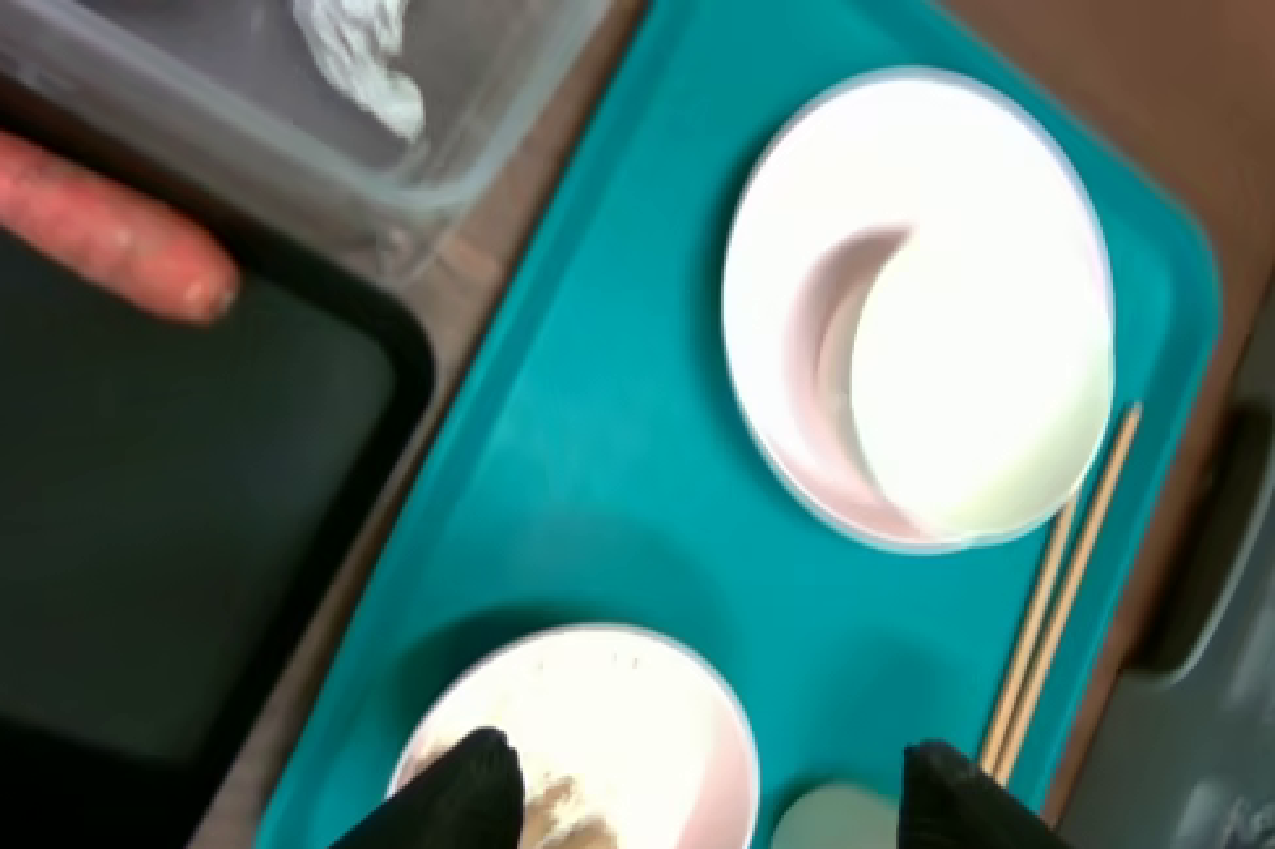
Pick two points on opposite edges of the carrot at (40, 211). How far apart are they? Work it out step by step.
Actual size ≈ 2.4 cm
Edge pixels: (25, 240), (68, 162)
Apparent size = √((68 − 25)² + (240 − 162)²) = 89 px
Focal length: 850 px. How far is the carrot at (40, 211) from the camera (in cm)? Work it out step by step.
Distance from the camera = focal length × actual size / apparent size = 850 × 2.4 / 89 = 22.9 cm
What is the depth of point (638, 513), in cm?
31.3
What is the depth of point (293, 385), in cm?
26.7
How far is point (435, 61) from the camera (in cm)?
27.8
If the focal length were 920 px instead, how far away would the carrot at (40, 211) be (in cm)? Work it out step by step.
Distance from the camera = focal length × actual size / apparent size = 920 × 2.4 / 89 = 24.8 cm
